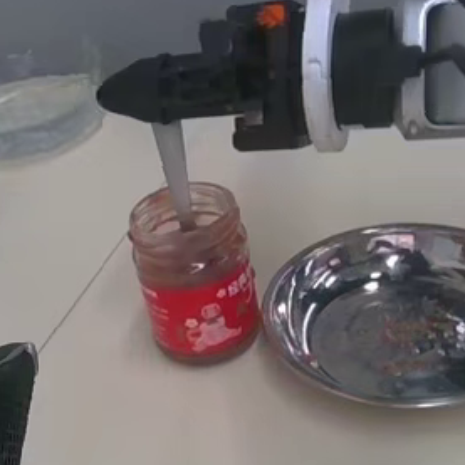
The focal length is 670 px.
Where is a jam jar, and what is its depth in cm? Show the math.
Position in the image: (195, 272)
Endpoints: (182, 214), (216, 361)
Apparent size = √((216 - 182)² + (361 - 214)²) = 151 px
Physical size ≈ 8.1 cm
Depth = focal length · physical size / apparent size = 670 · 8.1 / 151 = 35.9 cm
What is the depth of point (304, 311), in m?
0.36
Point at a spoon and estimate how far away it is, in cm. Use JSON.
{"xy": [175, 177], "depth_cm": 32.2}
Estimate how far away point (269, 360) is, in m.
0.35
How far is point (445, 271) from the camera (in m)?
0.36
